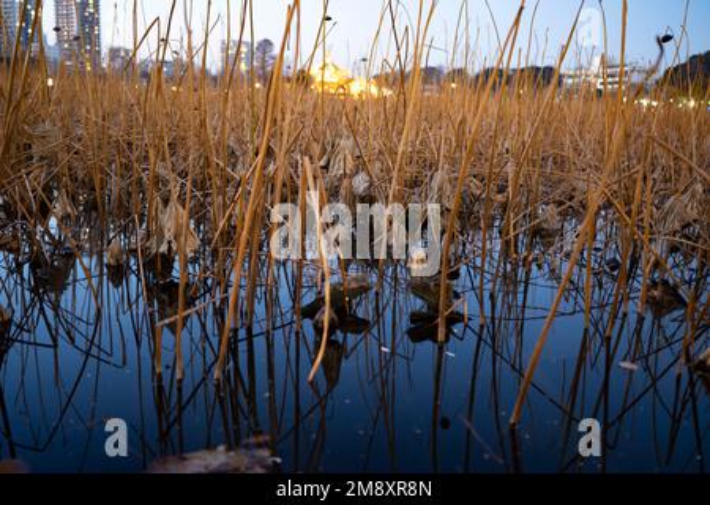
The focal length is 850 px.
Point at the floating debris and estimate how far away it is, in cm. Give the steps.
Pixel: (218, 461)
Endpoints: (150, 464), (278, 460)
Apparent span = √((278 - 150)² + (464 - 460)²) = 128 px
True span ≈ 27.0 cm
Depth = focal length · true span / apparent span = 850 · 27.0 / 128 = 179.3 cm
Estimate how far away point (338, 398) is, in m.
2.031
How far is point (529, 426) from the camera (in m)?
1.912
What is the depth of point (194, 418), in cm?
193.2
